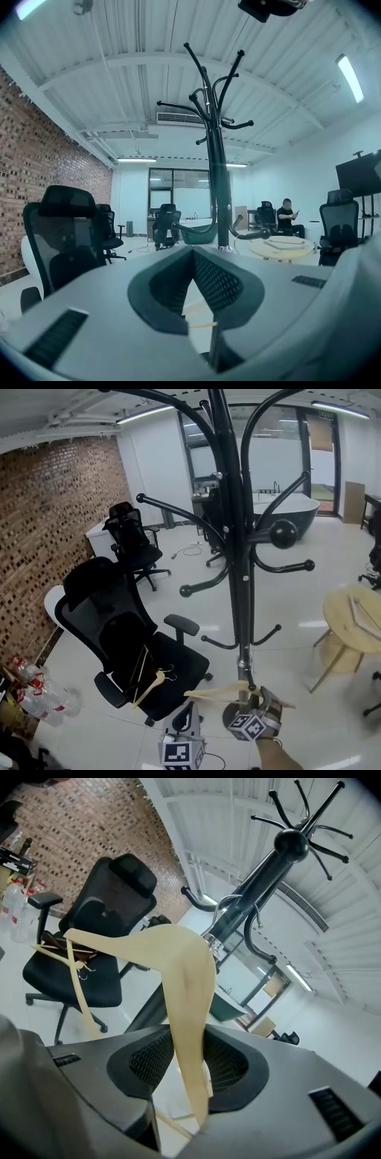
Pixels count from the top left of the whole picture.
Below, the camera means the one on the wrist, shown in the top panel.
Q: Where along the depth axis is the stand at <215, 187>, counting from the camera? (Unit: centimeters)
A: 43.5
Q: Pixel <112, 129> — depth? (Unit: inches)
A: 112.3
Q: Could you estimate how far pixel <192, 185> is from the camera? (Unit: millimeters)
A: 6788
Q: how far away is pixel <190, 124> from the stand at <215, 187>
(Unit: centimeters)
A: 300.5
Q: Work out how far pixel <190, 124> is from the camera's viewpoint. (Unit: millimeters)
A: 2836
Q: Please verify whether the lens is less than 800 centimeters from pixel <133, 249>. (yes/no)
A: yes
